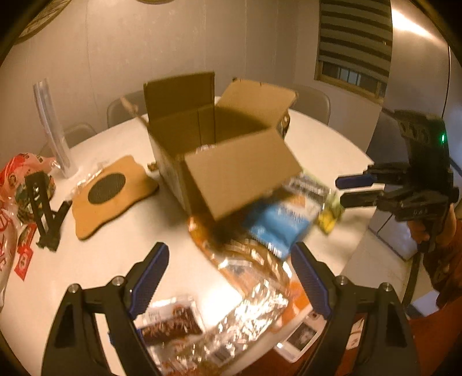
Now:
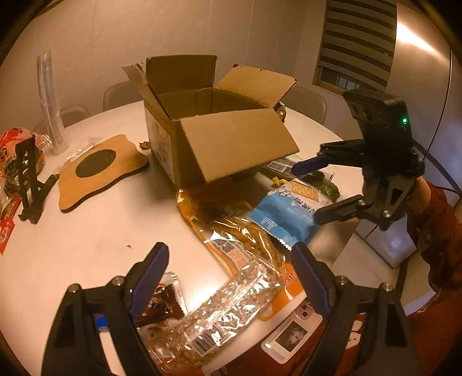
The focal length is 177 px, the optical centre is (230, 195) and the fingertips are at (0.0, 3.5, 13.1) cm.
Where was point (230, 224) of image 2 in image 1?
[240, 247]
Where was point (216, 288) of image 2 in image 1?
[230, 308]
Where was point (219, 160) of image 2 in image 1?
[224, 194]
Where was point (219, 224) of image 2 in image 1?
[229, 249]
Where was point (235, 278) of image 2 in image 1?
[247, 298]
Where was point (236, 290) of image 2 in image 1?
[248, 309]
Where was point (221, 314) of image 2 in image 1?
[235, 330]
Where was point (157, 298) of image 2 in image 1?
[178, 319]
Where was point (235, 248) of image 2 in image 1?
[245, 271]
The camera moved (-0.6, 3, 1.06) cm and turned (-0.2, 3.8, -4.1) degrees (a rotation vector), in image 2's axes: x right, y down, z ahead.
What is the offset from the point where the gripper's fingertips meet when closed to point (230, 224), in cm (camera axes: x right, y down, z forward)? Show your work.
Same point in image 1: (240, 247)
Lens distortion: too large to triangulate
Depth by eye ≈ 19.9 cm
Right of the camera = (x - centre x) · depth / focal length = (230 - 230) · 19.9 / 177 = 0.0 cm
Down from the camera = (y - centre y) · depth / focal length = (224 - 195) · 19.9 / 177 = 3.3 cm
Offset = (right, down, depth) - fingertips = (0.0, 3.3, 19.9) - (0.0, 3.5, 13.1) = (0.0, -0.2, 6.8) cm
Between the fingers? no
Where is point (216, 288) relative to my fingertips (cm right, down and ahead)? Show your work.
Same point in image 1: (230, 308)
Lens distortion: too large to triangulate
Depth by eye ≈ 15.7 cm
Right of the camera ≈ -1.4 cm
Down from the camera ≈ 9.1 cm
Offset = (right, down, depth) - fingertips = (-1.4, 9.1, 15.7) - (0.0, 3.5, 13.1) = (-1.4, 5.6, 2.6) cm
Between the fingers? no
